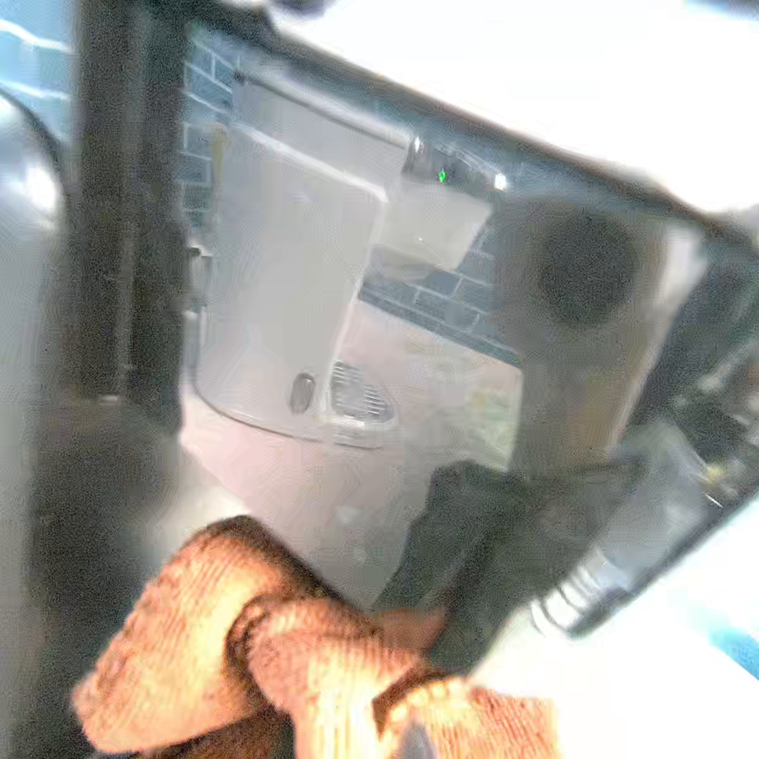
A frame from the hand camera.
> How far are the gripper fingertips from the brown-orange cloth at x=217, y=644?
around 3.6 cm
